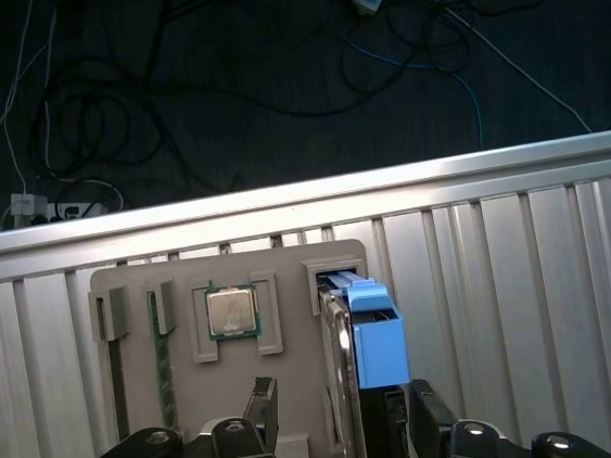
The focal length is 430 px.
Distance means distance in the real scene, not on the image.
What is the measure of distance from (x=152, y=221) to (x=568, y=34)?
1.323m

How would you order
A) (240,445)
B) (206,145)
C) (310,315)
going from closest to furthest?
1. (240,445)
2. (310,315)
3. (206,145)

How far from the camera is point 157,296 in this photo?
295mm

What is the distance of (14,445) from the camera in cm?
32.0

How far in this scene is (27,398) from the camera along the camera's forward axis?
0.321m

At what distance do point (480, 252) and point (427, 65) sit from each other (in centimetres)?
98.5

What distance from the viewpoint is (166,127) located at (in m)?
1.155

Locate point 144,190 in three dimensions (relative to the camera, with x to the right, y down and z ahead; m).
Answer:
(-0.429, -0.103, 1.149)

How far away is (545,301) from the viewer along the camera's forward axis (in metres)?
0.334

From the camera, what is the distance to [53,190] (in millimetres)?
1144

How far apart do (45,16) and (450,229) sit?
1.294 meters

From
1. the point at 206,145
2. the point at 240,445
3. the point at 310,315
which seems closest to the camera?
the point at 240,445

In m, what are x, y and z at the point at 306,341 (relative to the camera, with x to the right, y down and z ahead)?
(0.001, 0.084, 0.319)

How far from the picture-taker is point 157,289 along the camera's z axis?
296mm

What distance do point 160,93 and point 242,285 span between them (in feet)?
3.281

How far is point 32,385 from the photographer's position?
321 millimetres

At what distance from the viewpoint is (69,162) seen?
1.148 meters

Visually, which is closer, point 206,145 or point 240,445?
point 240,445

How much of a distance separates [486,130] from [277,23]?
645 millimetres

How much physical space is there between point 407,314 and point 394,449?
16.4 centimetres

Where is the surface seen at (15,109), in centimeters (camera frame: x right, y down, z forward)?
(-78.0, -32.3, 115.1)

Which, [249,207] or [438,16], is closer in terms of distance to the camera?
[249,207]

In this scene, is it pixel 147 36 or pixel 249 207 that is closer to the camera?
pixel 249 207
